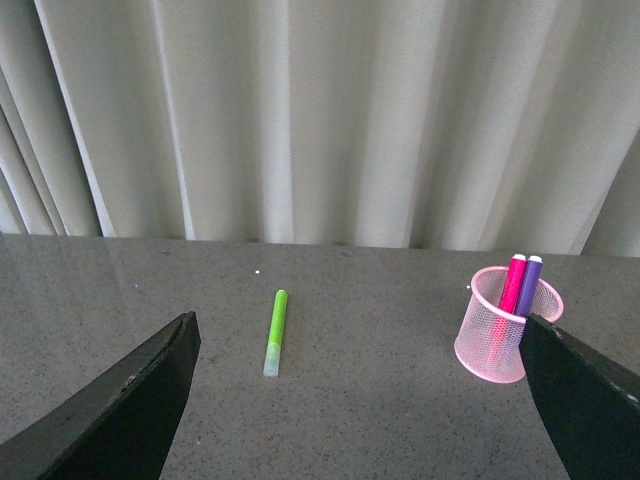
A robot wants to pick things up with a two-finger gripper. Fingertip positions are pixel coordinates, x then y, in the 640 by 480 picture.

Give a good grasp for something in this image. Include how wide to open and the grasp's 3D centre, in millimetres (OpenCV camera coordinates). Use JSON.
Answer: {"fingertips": [[262, 328], [291, 329]], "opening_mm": 35, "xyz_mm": [-51, 100, 486]}

